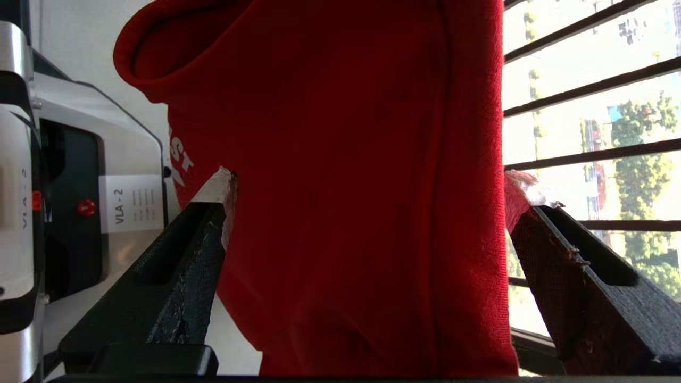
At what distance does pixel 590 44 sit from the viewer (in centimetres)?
67.6

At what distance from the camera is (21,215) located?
0.330 m

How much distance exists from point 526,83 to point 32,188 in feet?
2.971

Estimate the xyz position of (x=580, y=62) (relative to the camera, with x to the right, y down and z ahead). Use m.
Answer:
(0.480, -0.262, 0.694)

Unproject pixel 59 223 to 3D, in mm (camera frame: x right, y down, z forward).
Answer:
(-478, 54, 564)

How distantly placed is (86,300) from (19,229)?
301 mm

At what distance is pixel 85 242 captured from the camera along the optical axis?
1.880 ft

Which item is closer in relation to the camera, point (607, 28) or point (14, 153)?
point (14, 153)

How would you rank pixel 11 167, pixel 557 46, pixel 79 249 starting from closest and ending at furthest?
pixel 11 167
pixel 79 249
pixel 557 46

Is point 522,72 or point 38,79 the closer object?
point 38,79

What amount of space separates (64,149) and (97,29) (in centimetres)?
43.4

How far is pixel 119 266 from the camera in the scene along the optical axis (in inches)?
23.22

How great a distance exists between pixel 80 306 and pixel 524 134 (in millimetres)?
953

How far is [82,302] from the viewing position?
55.9 centimetres

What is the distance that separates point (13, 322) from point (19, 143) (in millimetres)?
175

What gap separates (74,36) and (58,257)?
1.861 feet

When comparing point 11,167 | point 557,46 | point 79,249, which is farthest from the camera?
point 557,46

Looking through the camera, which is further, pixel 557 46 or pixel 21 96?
pixel 557 46

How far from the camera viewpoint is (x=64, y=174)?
574 millimetres

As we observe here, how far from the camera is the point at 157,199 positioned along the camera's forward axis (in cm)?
62.6

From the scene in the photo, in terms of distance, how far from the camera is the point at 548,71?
753 mm

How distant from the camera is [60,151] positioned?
0.577 metres

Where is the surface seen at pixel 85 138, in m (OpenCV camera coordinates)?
(-0.455, -0.093, 0.594)
